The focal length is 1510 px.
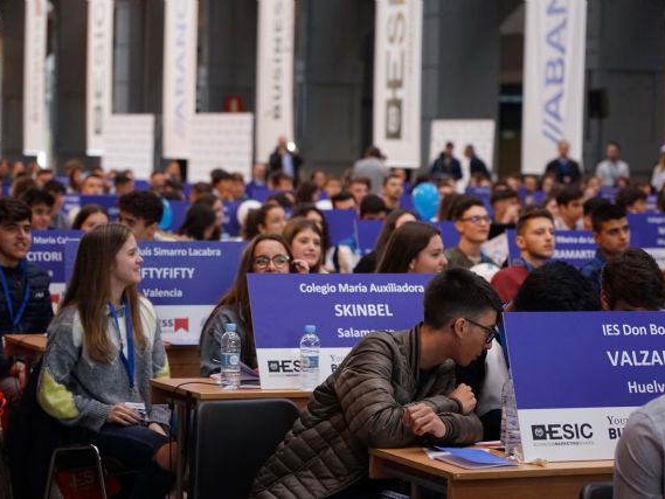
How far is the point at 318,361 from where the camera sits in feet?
22.2

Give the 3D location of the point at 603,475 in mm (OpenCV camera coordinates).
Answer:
(914, 761, 5107)

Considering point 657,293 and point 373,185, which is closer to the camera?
point 657,293

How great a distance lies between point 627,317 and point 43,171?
17.7 metres

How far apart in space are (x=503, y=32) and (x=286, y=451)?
3732 centimetres

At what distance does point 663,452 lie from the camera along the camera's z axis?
12.5ft

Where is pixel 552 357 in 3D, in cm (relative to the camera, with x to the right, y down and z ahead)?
(77, 37, 527)

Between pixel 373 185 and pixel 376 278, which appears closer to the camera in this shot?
pixel 376 278

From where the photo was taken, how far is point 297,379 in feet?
22.0

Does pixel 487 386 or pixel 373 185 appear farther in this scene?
pixel 373 185

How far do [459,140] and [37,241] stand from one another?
18.4 m

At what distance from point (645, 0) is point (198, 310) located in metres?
19.5

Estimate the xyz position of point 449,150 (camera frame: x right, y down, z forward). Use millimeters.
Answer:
(2067, -1757, 26784)

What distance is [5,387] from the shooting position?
815 centimetres

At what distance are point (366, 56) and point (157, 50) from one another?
20.3 feet

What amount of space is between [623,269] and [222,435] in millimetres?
1755

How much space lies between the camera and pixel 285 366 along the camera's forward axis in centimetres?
673

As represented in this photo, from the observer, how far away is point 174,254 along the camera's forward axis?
925 cm

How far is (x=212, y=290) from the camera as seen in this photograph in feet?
30.6

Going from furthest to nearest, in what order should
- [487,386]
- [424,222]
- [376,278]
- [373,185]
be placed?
[373,185] > [424,222] > [376,278] > [487,386]

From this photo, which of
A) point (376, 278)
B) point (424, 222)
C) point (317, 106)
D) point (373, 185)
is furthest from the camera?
point (317, 106)

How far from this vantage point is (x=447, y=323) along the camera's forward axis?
5.27m

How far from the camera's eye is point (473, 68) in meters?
29.8
